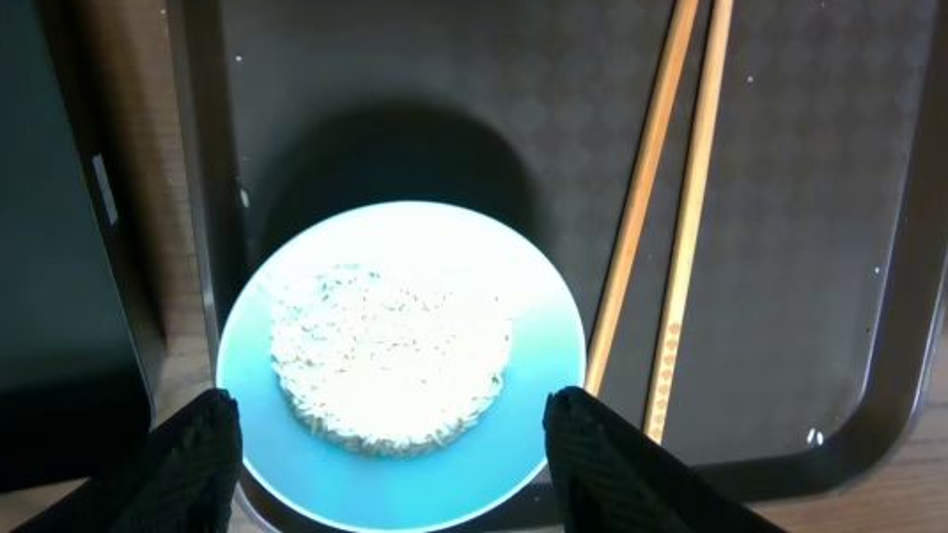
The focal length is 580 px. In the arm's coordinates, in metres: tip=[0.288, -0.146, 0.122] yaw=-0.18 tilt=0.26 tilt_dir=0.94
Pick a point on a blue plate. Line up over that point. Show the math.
Blue plate: pixel (362, 491)
Where the gripper would land: (348, 238)
Error right in the image ≈ 0.004 m
Error up in the image ≈ -0.094 m
Image right, in the arm's axes = (cos(yaw), sin(yaw)) = (cos(-0.18), sin(-0.18)) = (0.984, -0.179)
Image up, in the arm's axes = (-sin(yaw), cos(yaw)) = (0.179, 0.984)
Move = error right × image right + error up × image up = 0.004 × (0.984, -0.179) + (-0.094) × (0.179, 0.984) = (-0.013, -0.093) m
New position = tip + move = (0.288, -0.146) + (-0.013, -0.093) = (0.275, -0.239) m
Length of the move = √((-0.013)² + (-0.093)²) = 0.094 m
Lined up before the move (within 0.02 m)? 0.094 ≥ 0.02, so no
